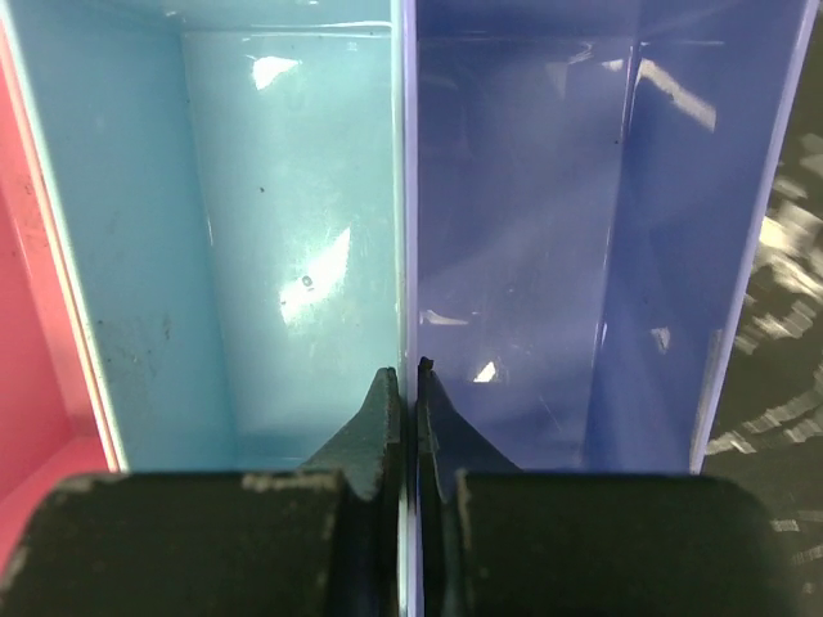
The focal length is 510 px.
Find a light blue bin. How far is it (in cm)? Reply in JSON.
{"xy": [304, 199], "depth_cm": 17.5}
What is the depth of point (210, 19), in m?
0.15
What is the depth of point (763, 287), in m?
0.18
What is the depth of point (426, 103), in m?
0.16
